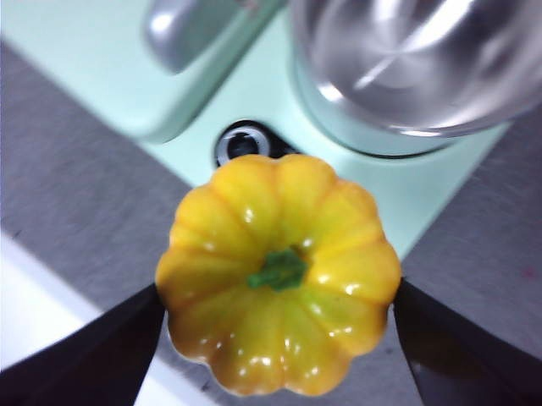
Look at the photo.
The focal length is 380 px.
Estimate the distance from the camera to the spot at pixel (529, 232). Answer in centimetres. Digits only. 32.0
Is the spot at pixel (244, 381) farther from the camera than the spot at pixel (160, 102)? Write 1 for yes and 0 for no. 0
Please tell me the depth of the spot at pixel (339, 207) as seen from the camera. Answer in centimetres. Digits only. 10.8
